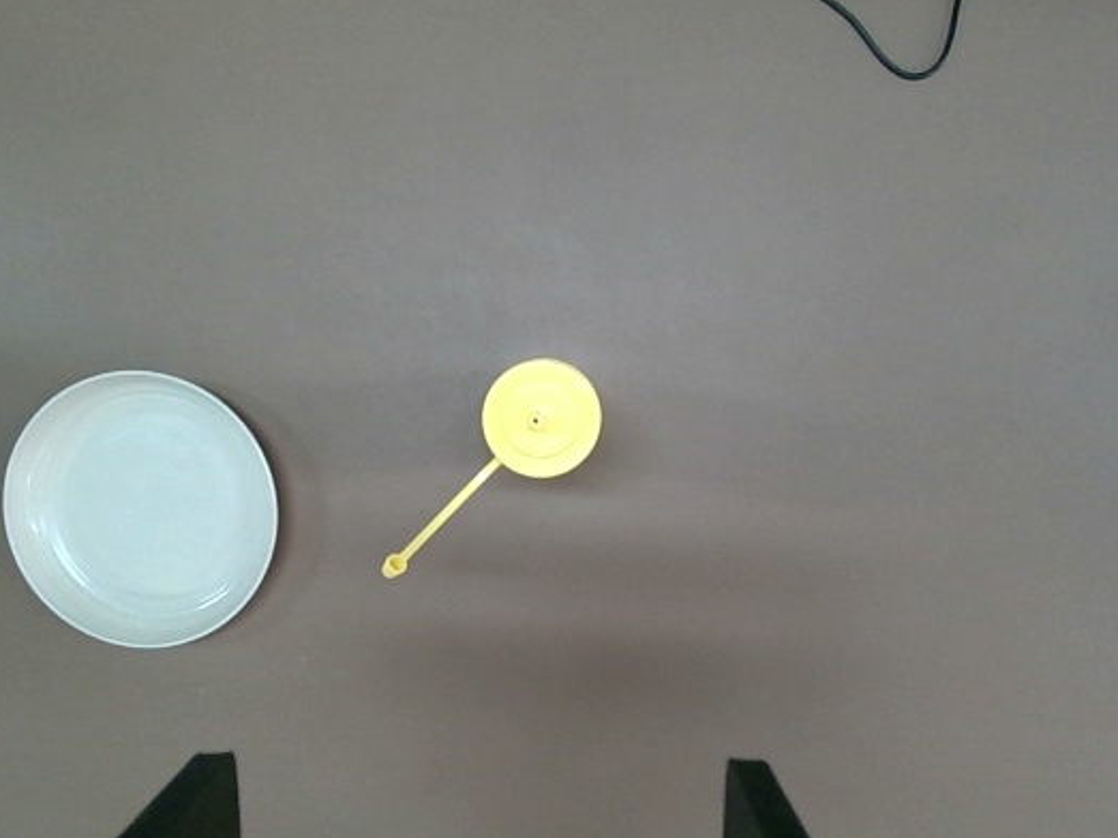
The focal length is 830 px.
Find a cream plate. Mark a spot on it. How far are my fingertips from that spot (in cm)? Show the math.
Where the fingertips would meet: pixel (488, 779), depth ≈ 16.4 cm
Cream plate: pixel (140, 489), depth ≈ 60.2 cm
Forward = object depth - fingertip depth = 60.2 - 16.4 = 43.8 cm
Right of the fingertips ≈ -28.3 cm
Down from the fingertips ≈ -5.1 cm
Distance = sqrt(forward^2 + right^2 + down^2) = sqrt(43.8^2 + (-28.3)^2 + (-5.1)^2) = 52.4 cm
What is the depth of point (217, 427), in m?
0.591
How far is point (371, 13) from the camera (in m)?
0.572
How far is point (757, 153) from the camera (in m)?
0.573
